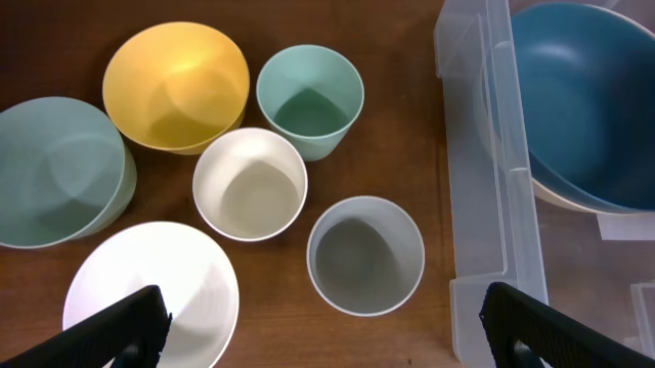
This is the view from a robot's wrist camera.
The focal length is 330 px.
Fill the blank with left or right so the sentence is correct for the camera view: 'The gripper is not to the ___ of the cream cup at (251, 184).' left
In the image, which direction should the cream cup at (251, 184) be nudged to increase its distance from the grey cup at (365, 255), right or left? left
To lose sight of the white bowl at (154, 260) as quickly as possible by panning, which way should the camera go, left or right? right
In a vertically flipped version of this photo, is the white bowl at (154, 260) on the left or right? left
